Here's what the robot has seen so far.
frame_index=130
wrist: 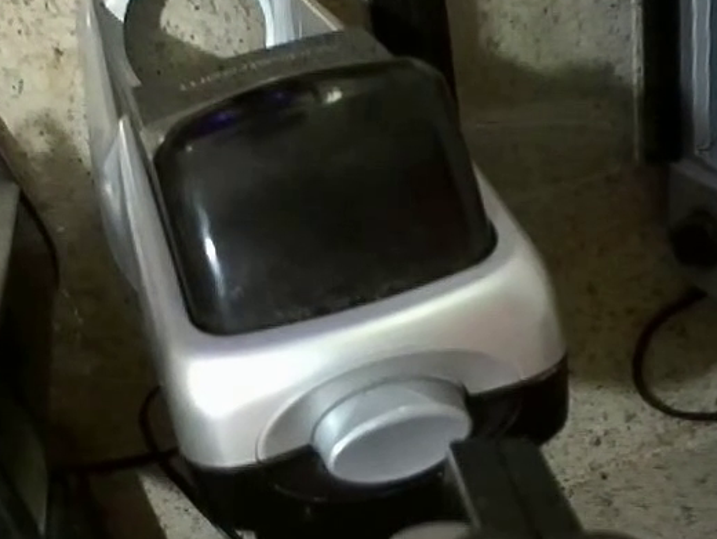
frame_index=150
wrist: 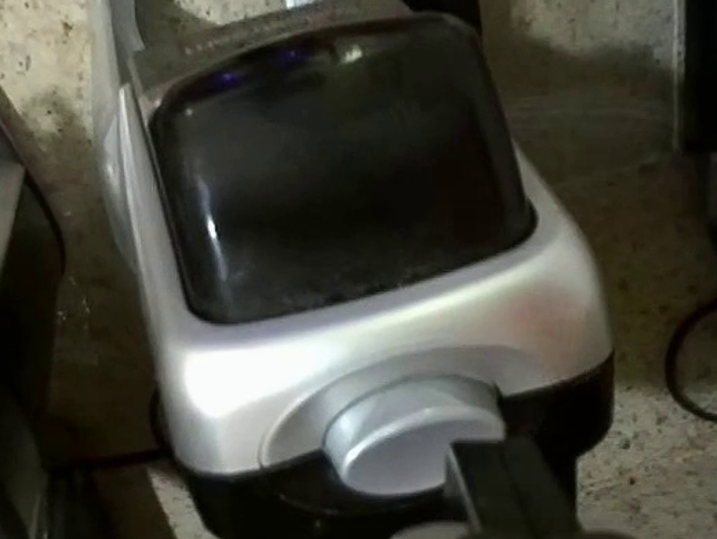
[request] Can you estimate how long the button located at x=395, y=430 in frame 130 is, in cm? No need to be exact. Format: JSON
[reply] {"value_cm": 4}
